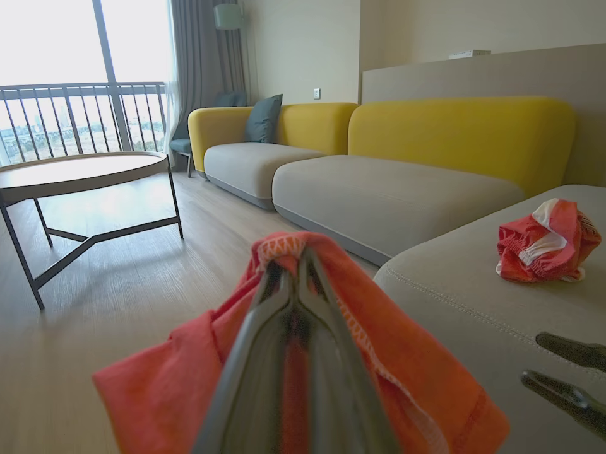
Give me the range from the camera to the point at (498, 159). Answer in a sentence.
The camera is separated from the point at (498, 159) by 121 cm.
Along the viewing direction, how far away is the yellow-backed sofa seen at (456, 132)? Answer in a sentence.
The yellow-backed sofa seen at (456, 132) sits 134 cm from the camera.
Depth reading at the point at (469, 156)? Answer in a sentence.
From where the picture was taken, the point at (469, 156) is about 131 cm away.
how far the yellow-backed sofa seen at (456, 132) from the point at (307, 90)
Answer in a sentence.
The direct distance between the yellow-backed sofa seen at (456, 132) and the point at (307, 90) works out to 162 cm.
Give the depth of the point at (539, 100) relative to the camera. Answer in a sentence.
The estimated depth of the point at (539, 100) from the camera is 108 cm.
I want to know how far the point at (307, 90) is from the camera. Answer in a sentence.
The point at (307, 90) has a depth from the camera of 262 cm.
